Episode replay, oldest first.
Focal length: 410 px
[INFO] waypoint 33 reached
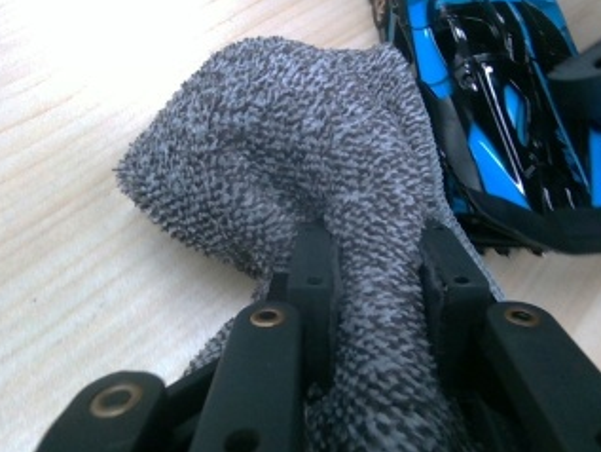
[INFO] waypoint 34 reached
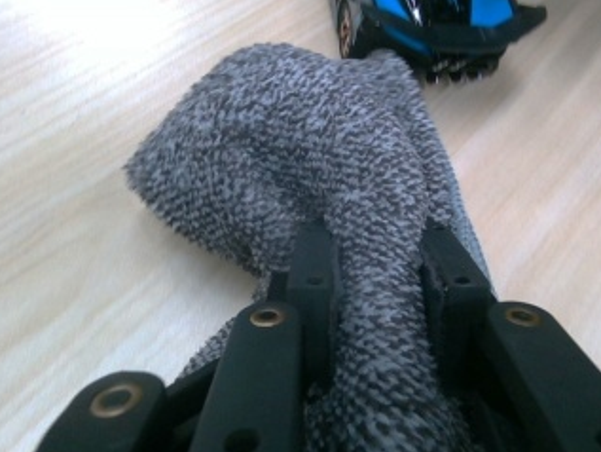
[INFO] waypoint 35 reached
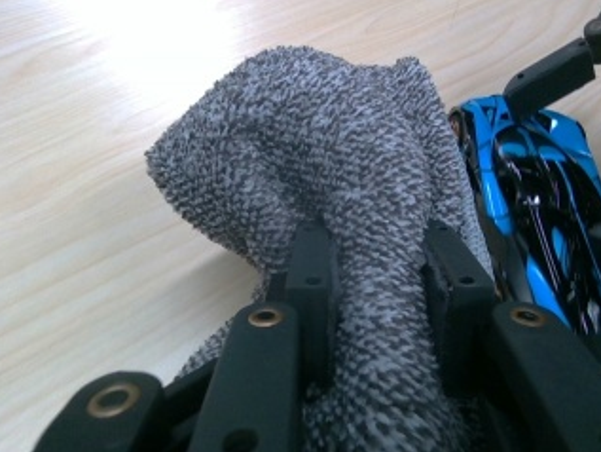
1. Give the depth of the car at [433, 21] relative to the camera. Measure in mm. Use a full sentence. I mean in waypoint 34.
The camera is separated from the car at [433, 21] by 142 millimeters.
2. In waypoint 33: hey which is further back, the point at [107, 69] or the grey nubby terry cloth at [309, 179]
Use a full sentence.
Measured from the camera, the farther of the point at [107, 69] and the grey nubby terry cloth at [309, 179] is the point at [107, 69].
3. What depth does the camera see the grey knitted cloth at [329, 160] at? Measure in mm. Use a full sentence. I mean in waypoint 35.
From the lens, the grey knitted cloth at [329, 160] is about 85 millimeters away.
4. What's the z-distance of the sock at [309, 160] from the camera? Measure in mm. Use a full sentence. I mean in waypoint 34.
The sock at [309, 160] is at a depth of 88 millimeters.
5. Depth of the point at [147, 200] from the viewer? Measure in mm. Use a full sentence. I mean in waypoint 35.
The distance from the camera to the point at [147, 200] comes out to 189 millimeters.
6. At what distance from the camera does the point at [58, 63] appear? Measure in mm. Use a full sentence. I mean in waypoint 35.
The estimated depth of the point at [58, 63] from the camera is 229 millimeters.
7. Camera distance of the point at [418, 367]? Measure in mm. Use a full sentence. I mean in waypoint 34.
The point at [418, 367] is at a depth of 69 millimeters.
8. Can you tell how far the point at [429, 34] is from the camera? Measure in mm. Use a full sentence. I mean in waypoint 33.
Looking through the camera, the point at [429, 34] is about 136 millimeters away.
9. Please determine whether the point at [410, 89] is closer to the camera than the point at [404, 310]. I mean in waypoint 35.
no
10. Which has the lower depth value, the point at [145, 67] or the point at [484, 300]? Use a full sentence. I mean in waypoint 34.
In the depth comparison of the point at [145, 67] and the point at [484, 300], the closer one is the point at [484, 300].
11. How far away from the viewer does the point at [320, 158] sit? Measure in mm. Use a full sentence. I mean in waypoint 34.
Along the camera's viewing axis, the point at [320, 158] is 87 millimeters out.
